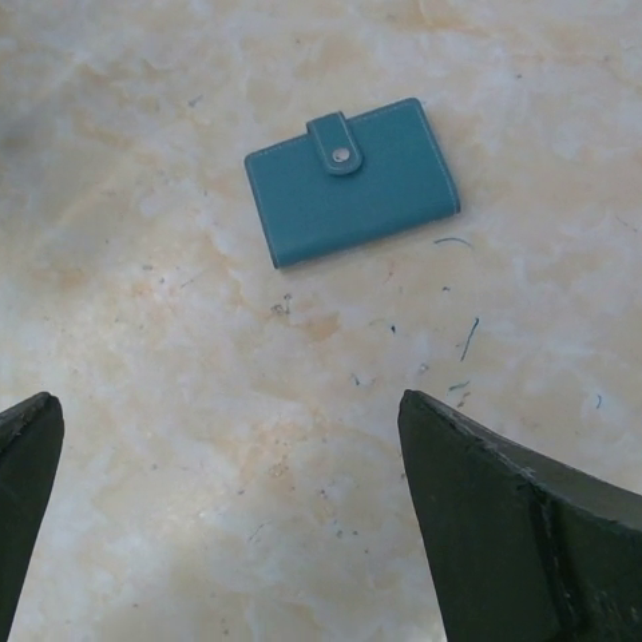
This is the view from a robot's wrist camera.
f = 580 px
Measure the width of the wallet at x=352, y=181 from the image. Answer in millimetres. 103 mm
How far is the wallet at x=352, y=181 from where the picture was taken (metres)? 0.317 m
